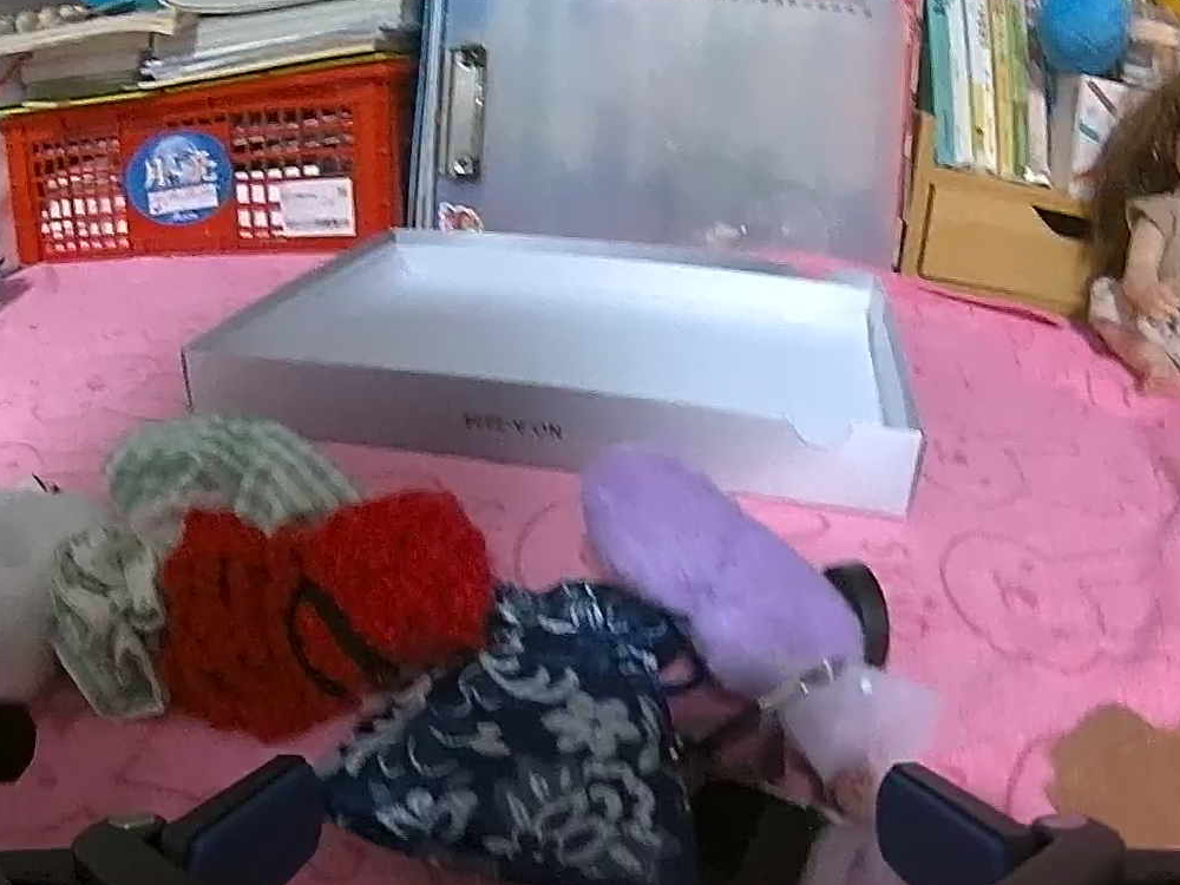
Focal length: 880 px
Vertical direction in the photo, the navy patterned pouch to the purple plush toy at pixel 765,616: up.
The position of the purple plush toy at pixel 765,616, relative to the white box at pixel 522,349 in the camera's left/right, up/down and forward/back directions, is 3.0 inches right, 4.5 inches down and 8.9 inches back.
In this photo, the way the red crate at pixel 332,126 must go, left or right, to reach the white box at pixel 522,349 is right.
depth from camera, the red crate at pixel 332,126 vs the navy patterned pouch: farther
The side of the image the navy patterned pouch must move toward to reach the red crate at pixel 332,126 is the left.
